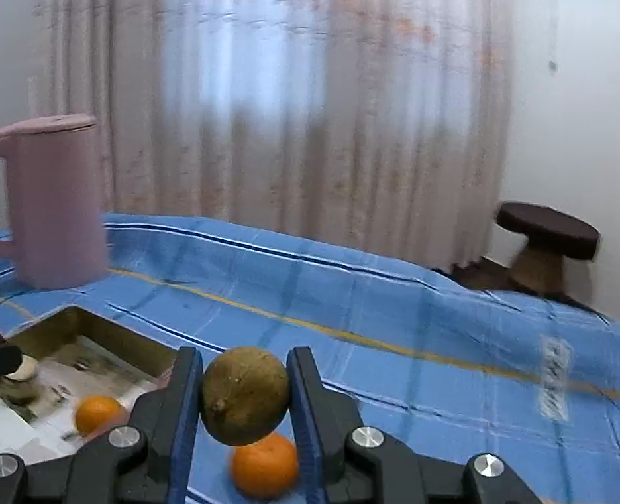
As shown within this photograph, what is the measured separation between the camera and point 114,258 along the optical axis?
0.539 metres

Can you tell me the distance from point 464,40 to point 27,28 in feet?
6.371

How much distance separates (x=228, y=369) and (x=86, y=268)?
1.492 ft

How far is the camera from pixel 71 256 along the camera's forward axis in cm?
45.1

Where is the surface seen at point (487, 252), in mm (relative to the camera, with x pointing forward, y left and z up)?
(2512, -1177, -1)

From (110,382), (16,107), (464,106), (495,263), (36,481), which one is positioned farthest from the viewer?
(495,263)

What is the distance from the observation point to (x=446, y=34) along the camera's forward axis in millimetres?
1748

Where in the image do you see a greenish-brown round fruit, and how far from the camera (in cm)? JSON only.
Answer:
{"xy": [246, 394], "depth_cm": 10.2}

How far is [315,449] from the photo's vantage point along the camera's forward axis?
73mm

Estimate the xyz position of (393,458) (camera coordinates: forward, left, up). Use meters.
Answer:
(0.069, -0.017, -0.038)

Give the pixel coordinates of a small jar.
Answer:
[24,376]

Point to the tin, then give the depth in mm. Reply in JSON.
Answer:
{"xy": [97, 327], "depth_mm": 338}

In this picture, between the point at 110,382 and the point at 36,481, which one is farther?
the point at 110,382

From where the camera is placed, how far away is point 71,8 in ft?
2.538

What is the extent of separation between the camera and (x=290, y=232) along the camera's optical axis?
60.34 inches

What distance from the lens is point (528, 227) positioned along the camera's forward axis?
1788 mm

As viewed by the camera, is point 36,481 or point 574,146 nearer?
point 36,481

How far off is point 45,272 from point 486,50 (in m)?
2.341

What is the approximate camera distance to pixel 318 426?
7.9cm

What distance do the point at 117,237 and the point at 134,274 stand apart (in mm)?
94
